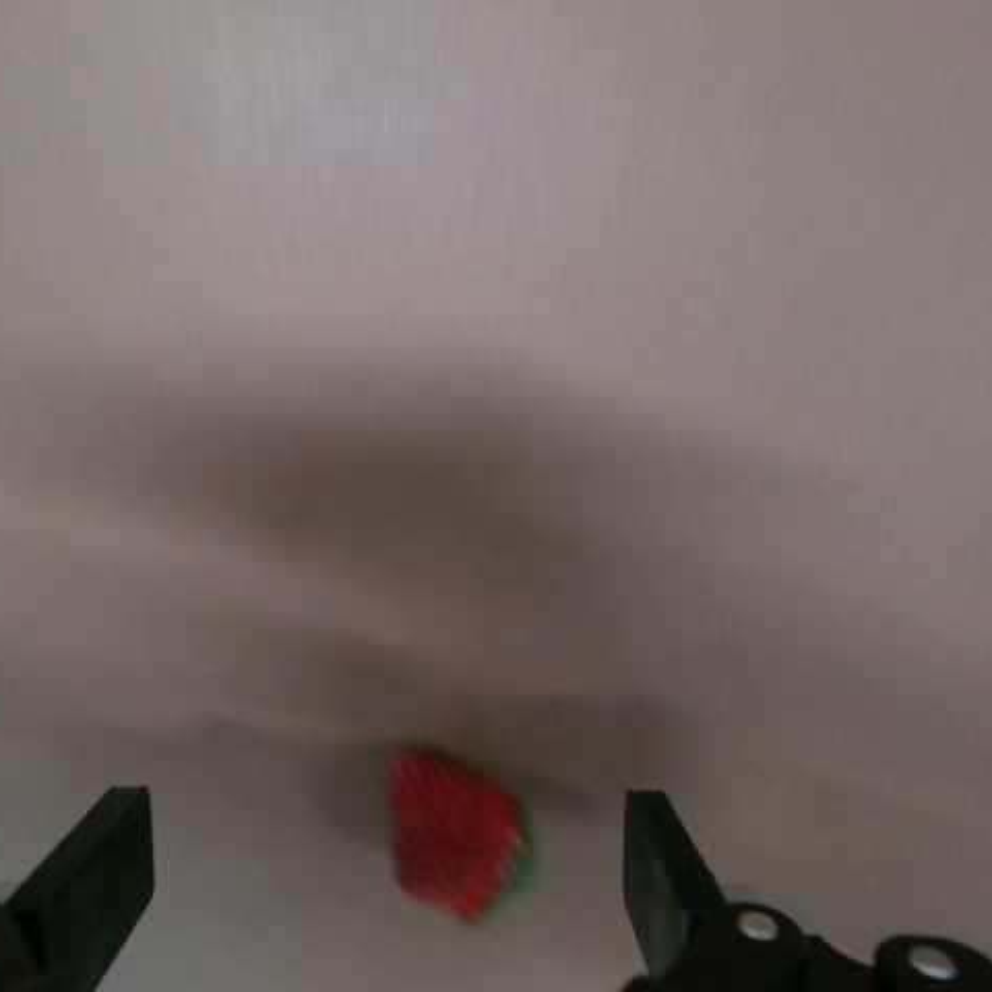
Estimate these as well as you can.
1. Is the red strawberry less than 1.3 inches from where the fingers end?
Yes
